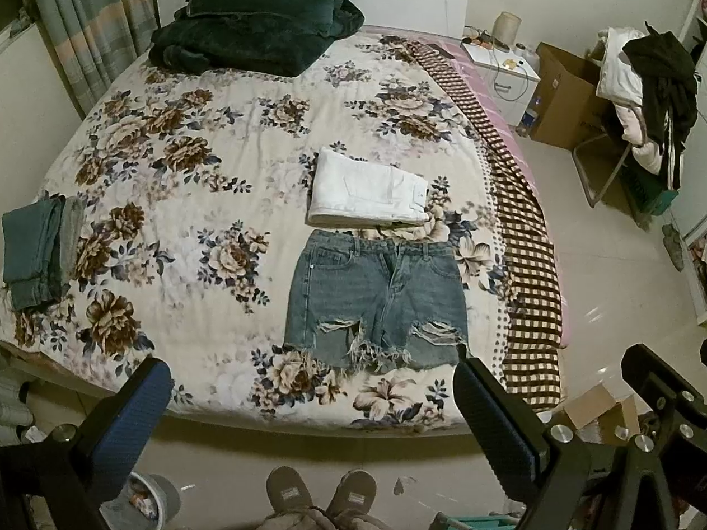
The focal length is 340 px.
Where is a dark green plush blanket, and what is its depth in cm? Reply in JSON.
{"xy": [252, 20], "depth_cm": 129.8}
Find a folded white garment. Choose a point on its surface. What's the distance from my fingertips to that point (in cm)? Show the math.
Where the fingertips would meet: pixel (306, 346), depth ≈ 13.1 cm
Folded white garment: pixel (367, 193), depth ≈ 96.3 cm
Forward = object depth − fingertip depth = 96.3 − 13.1 = 83.2 cm
Right of the fingertips ≈ 17.3 cm
Down from the fingertips ≈ -21.6 cm
Distance = √(forward² + right² + down²) = √(83.2² + 17.3² + (-21.6)²) = 87.7 cm
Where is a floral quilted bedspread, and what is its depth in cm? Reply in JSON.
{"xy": [174, 193], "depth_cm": 101.5}
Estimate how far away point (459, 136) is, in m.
1.14
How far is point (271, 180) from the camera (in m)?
1.03
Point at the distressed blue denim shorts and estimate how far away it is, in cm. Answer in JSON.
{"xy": [373, 294], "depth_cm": 84.5}
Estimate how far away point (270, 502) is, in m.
0.98
